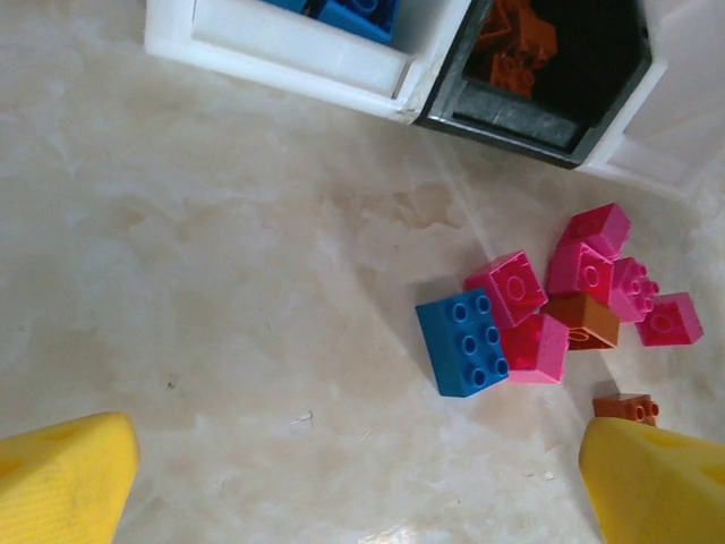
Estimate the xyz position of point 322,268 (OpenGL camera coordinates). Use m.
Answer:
(-0.015, 0.004, -0.209)

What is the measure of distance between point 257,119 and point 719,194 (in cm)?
44.6

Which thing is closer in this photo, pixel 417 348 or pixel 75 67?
pixel 75 67

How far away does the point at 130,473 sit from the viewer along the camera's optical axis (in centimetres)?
9.3

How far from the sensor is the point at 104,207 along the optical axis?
0.171 m

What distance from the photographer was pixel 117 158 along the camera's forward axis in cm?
17.6

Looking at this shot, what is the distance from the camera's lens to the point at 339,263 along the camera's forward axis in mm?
214

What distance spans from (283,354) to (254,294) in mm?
29

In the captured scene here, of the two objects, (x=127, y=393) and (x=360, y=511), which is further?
(x=360, y=511)

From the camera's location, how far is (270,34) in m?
0.173

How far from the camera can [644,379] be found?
31.0 cm

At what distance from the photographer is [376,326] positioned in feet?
0.712

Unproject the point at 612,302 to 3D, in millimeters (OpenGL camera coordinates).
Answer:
(170, -17, -292)

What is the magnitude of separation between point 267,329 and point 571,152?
7.93 inches

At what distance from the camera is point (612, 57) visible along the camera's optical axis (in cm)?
24.6

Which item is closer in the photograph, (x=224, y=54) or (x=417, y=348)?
(x=224, y=54)

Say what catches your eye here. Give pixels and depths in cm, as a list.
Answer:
- blue brick (463,343): 21.0 cm

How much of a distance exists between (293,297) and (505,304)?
0.111m
